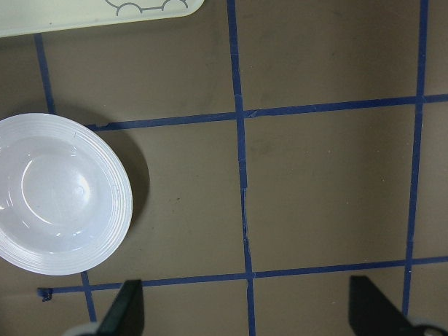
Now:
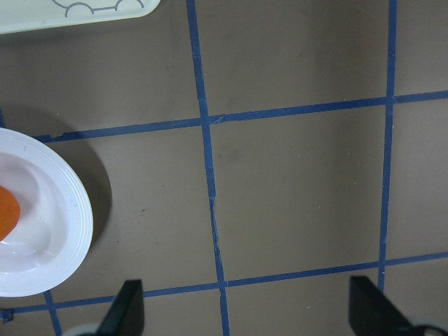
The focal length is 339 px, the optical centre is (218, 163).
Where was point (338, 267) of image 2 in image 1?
[364, 263]
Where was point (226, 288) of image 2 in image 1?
[254, 279]
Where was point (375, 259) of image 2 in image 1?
[402, 257]
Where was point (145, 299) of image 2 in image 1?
[174, 287]
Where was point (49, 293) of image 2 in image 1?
[86, 274]
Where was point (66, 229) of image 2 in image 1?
[107, 213]
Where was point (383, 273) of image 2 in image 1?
[410, 272]
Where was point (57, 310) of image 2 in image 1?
[92, 292]
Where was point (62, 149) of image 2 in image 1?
[107, 137]
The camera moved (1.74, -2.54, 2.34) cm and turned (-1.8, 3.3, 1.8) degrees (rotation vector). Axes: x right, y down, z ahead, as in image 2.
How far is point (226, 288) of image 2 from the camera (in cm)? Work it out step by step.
Same point in image 1: (254, 279)
Lens distortion: small
Corrected for the turn = (254, 279) rotated by (1.8, -3.3, -1.8) degrees = (237, 266)
Disparity in y = 266 - 288 = -22 px
Pixels from centre = 266 - 163 = 103 px
Depth = (focal length · move down - pixels from centre · move ahead) / disparity = (339 · (-2.54) - 103 · 2.34) / (-22) = (-861.06 - 241.02) / (-22) = -1102.08 / (-22) = 50.1 cm
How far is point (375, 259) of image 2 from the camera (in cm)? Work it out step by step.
Same point in image 1: (402, 257)
Lens distortion: small
Corrected for the turn = (402, 257) rotated by (1.8, -3.3, -1.8) degrees = (379, 238)
Disparity in y = 238 - 259 = -21 px
Pixels from centre = 238 - 163 = 75 px
Depth = (focal length · move down - pixels from centre · move ahead) / disparity = (339 · (-2.54) - 75 · 2.34) / (-21) = (-861.06 - 175.5) / (-21) = -1036.56 / (-21) = 49.4 cm
